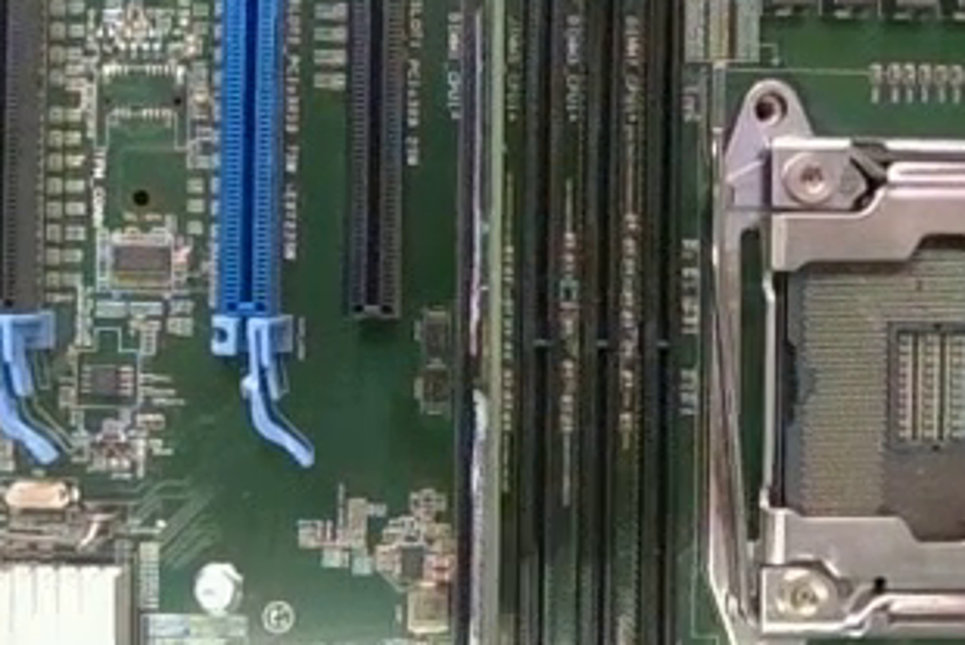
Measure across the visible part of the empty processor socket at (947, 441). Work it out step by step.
True size ~ 8.4 cm
Endpoints: (946, 632), (951, 137)
Apparent size = sqrt((951 - 946)**2 + (632 - 137)**2) = 495 px
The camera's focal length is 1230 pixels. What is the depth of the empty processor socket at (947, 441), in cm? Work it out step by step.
Distance from the camera = focal length * true size / apparent size = 1230 * 8.4 / 495 = 20.9 cm
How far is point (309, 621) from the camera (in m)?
0.211
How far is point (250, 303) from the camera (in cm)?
20.3
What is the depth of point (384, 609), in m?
0.211
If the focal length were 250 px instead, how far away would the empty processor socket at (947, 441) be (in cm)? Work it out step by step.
Distance from the camera = focal length * true size / apparent size = 250 * 8.4 / 495 = 4.2 cm
